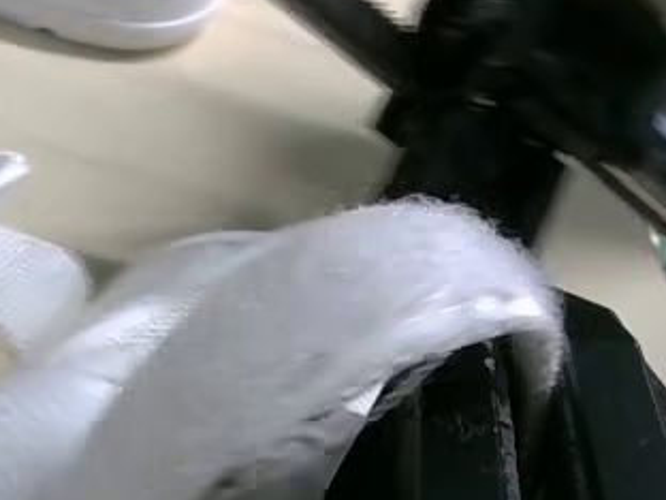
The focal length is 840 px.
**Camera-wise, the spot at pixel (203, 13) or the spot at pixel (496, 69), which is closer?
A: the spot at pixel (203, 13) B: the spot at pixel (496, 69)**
B: the spot at pixel (496, 69)

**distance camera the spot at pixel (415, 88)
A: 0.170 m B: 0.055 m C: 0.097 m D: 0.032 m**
A: 0.170 m

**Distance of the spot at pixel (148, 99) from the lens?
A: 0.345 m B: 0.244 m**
B: 0.244 m

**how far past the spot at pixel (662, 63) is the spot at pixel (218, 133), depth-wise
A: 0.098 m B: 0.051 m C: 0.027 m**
A: 0.098 m

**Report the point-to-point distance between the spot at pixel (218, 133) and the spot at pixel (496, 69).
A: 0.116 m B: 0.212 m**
A: 0.116 m

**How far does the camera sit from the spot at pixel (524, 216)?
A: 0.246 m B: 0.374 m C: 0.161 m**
C: 0.161 m

